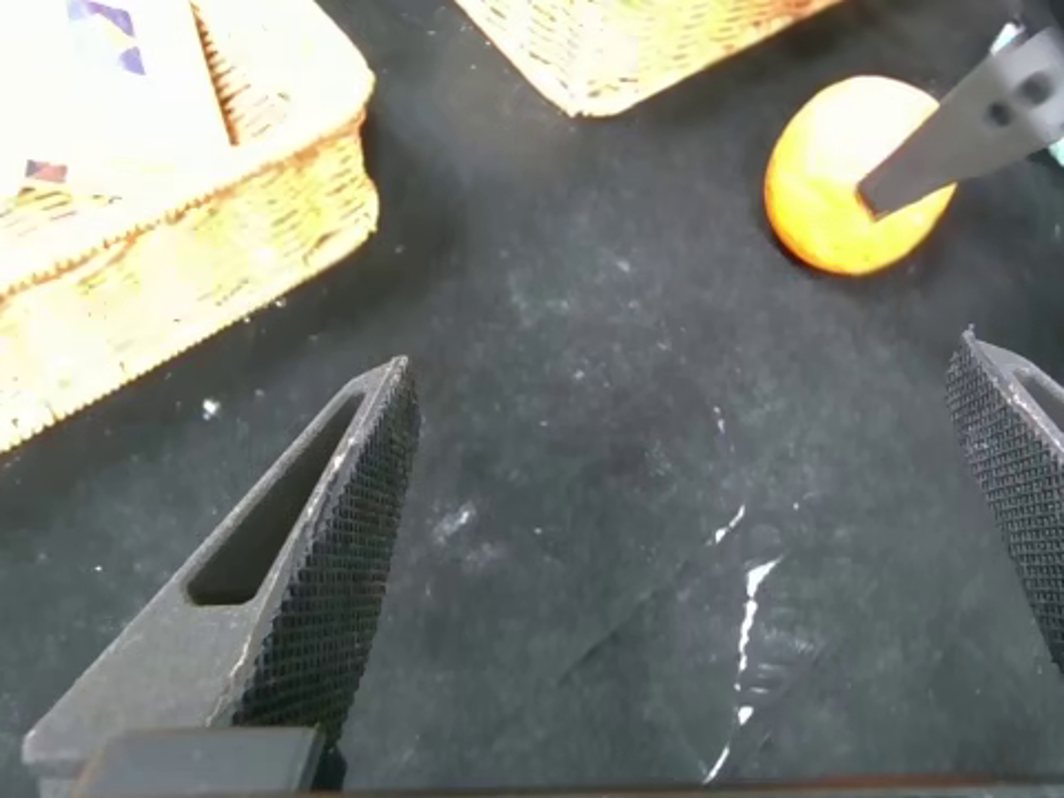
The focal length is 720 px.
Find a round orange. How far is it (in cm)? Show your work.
Pixel: (856, 120)
Edges: (837, 85), (875, 270)
Size in pixels = √((875 − 837)² + (270 − 85)²) = 189 px
Physical size ≈ 7.4 cm
Depth = focal length × physical size ÷ size in pixels = 720 × 7.4 ÷ 189 = 28.2 cm
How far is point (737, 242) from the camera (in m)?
0.31
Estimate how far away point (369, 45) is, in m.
0.32
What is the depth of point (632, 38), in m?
0.30
